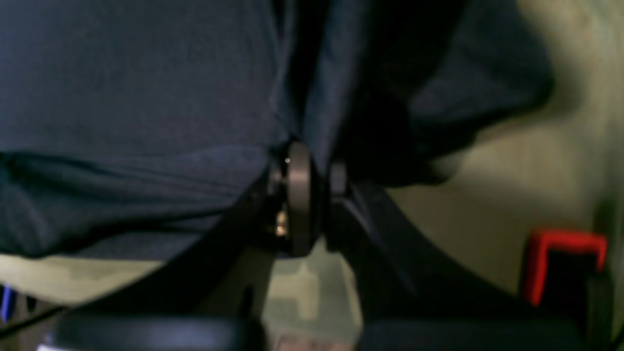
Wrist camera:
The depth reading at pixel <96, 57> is 5.7 in.
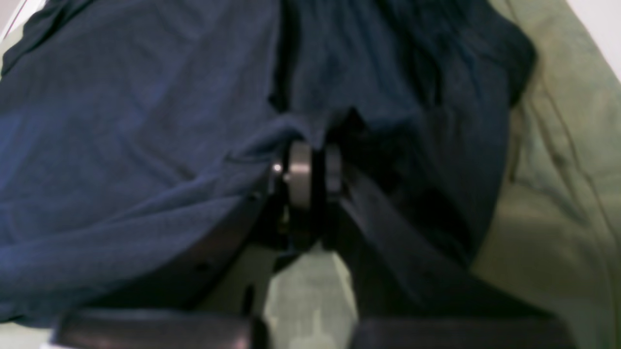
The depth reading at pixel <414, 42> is 6.1 in.
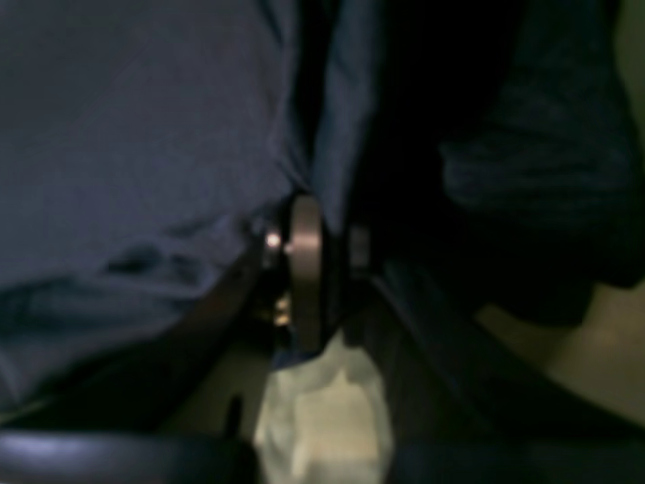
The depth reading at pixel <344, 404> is 5.4 in.
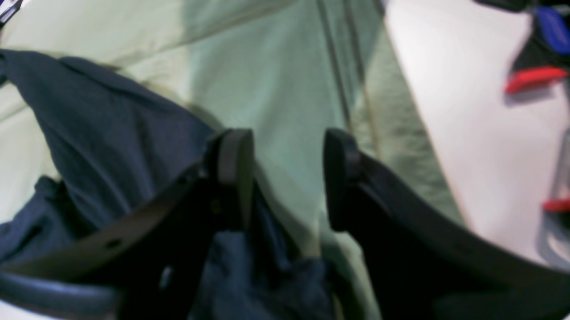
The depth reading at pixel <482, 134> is 6.1 in.
